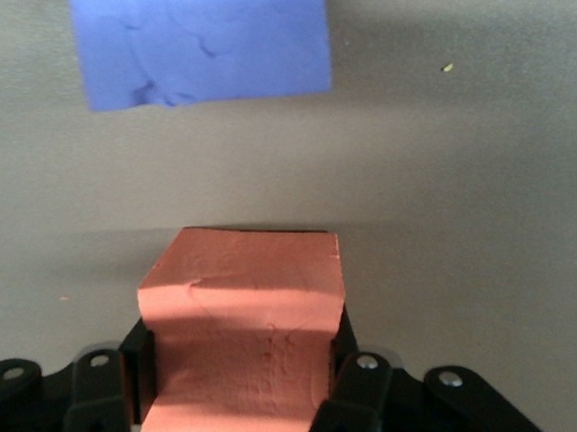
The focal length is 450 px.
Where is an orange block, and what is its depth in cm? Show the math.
Position in the image: (242, 307)
Edge pixels: (155, 334), (335, 334)
Size in pixels = 335 − 155 = 180 px
Real size ≈ 5.4 cm
Distance from the camera = focal length × real size / size in pixels = 450 × 5.4 / 180 = 13.5 cm
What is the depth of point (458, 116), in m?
0.171
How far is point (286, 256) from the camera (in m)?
0.156
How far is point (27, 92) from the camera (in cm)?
16.8
